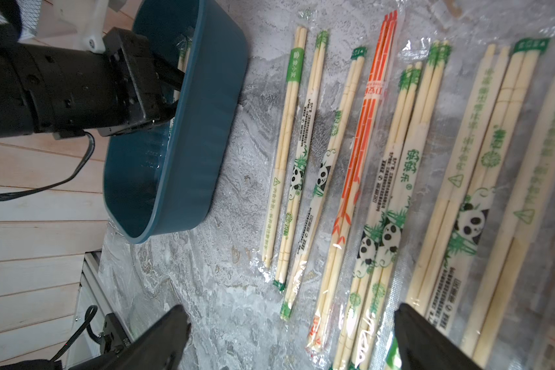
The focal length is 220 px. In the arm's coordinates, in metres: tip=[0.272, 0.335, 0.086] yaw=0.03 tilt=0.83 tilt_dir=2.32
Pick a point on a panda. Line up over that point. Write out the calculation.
Panda: at (367, 251)
Where the gripper would land: (354, 284)
Gap right in the image ≈ 0.010 m
Gap up in the image ≈ 0.022 m
Image right, in the arm's axes = (cos(yaw), sin(yaw)) = (cos(0.03), sin(0.03)) = (1.000, 0.030)
Image up, in the arm's axes = (-sin(yaw), cos(yaw)) = (-0.030, 1.000)
Move = gap right × image right + gap up × image up = 0.010 × (1.000, 0.030) + 0.022 × (-0.030, 1.000) = (0.009, 0.022) m
Target = tip + move = (0.272, 0.335) + (0.009, 0.022) = (0.281, 0.357) m
Distance to move = √(0.009² + 0.022²) = 0.024 m
Lined up already (within 0.02 m)? 0.024 ≥ 0.02, so no
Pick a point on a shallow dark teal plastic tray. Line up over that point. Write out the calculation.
Shallow dark teal plastic tray: at (154, 160)
Where the gripper would land: (354, 284)
Gap right in the image ≈ -0.288 m
Gap up in the image ≈ 0.121 m
Image right, in the arm's axes = (cos(yaw), sin(yaw)) = (cos(0.03), sin(0.03)) = (1.000, 0.030)
Image up, in the arm's axes = (-sin(yaw), cos(yaw)) = (-0.030, 1.000)
Move = gap right × image right + gap up × image up = -0.288 × (1.000, 0.030) + 0.121 × (-0.030, 1.000) = (-0.292, 0.112) m
Target = tip + move = (0.272, 0.335) + (-0.292, 0.112) = (-0.020, 0.447) m
Distance to move = √((-0.292)² + 0.112²) = 0.313 m
Lined up already (within 0.02 m)? 0.313 ≥ 0.02, so no
